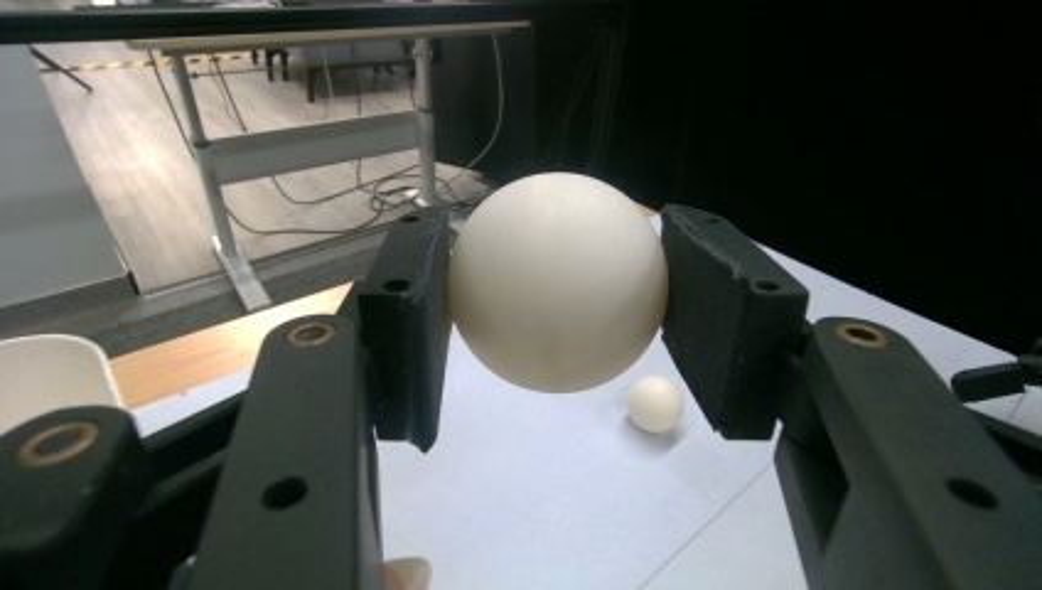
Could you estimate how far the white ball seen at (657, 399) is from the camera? The white ball seen at (657, 399) sits about 36.7 cm away.
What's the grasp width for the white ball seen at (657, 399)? About 3.5 cm.
